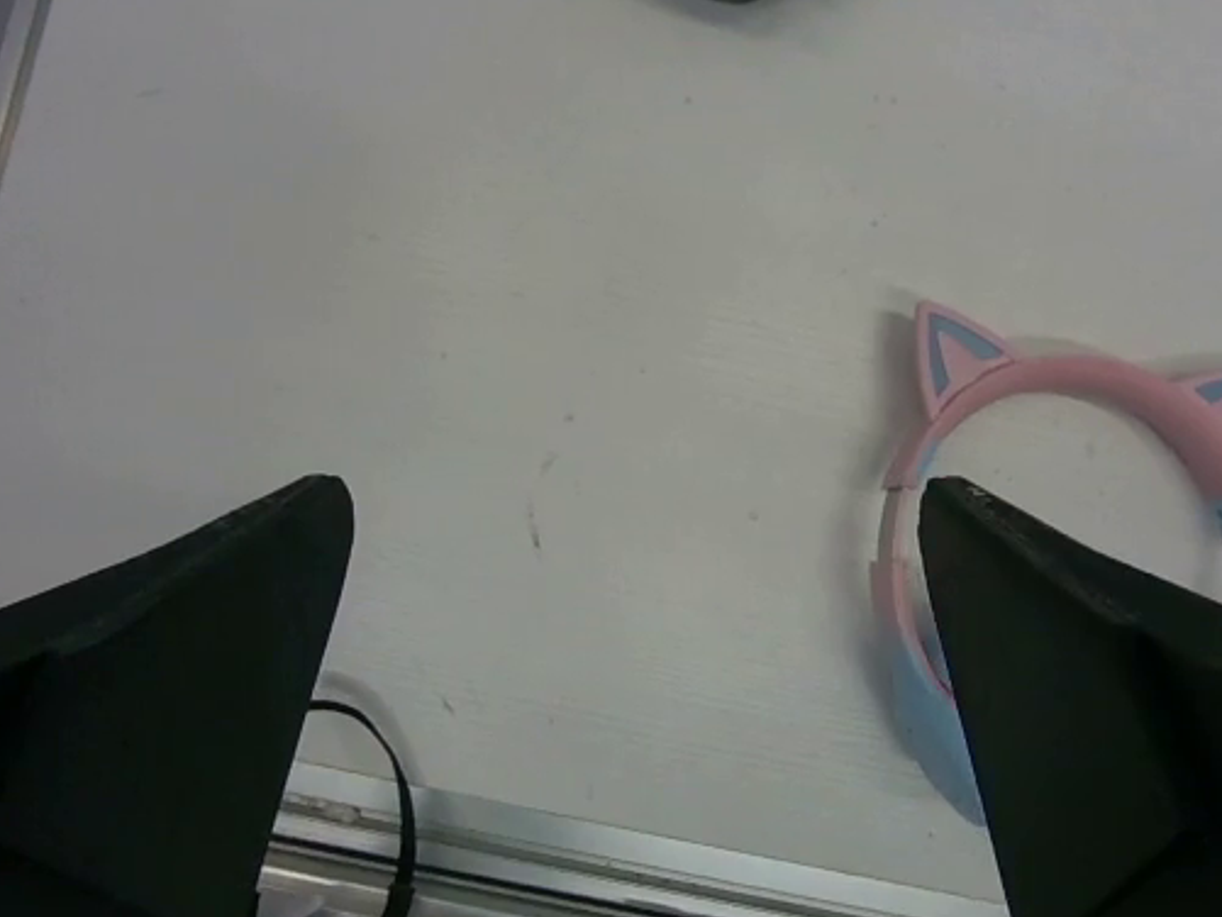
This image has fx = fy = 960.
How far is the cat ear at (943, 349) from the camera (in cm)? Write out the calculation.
Actual size ≈ 3.8 cm
Edge pixels: (917, 315), (969, 382)
Size in the image = √((969 − 917)² + (382 − 315)²) = 85 px
Depth = focal length × actual size ÷ size in the image = 960 × 3.8 ÷ 85 = 42.9 cm
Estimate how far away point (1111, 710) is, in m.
0.09
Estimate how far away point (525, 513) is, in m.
0.42
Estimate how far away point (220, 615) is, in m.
0.11
